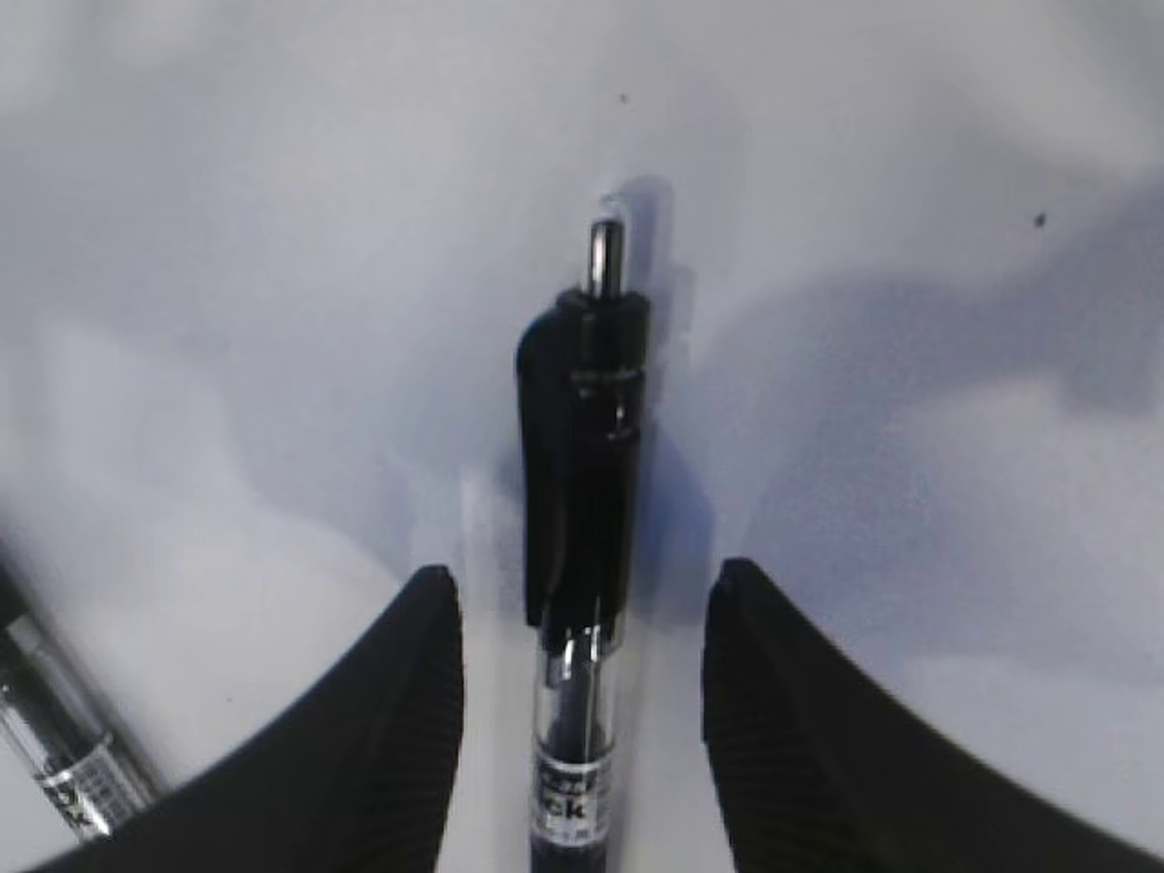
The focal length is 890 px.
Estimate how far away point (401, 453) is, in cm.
12.2
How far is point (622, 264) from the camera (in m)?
0.107
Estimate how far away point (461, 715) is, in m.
0.116
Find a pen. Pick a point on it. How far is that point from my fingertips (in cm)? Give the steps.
Where the fingertips would meet: at (577, 588), depth ≈ 12.1 cm
Pen: at (584, 546), depth ≈ 11.4 cm
Forward = object depth - fingertip depth = 11.4 - 12.1 = -0.7 cm
Right of the fingertips ≈ 0.1 cm
Down from the fingertips ≈ -0.7 cm
Distance = √(forward² + right² + down²) = √((-0.7)² + 0.1² + (-0.7)²) = 1.0 cm
